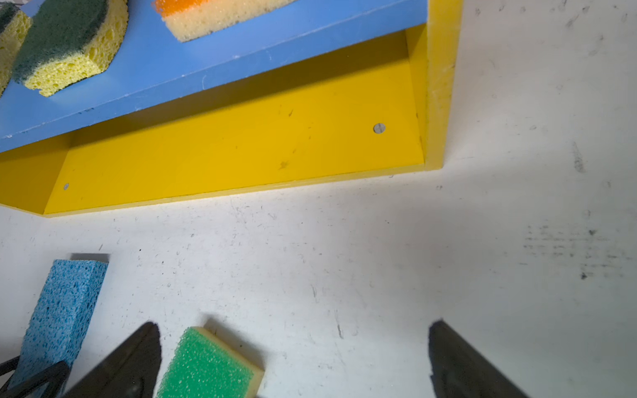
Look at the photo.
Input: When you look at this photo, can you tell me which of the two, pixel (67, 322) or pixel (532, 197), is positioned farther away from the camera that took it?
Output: Pixel (67, 322)
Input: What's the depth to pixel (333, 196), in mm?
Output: Approximately 243 millimetres
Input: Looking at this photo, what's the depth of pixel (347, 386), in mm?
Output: Approximately 199 millimetres
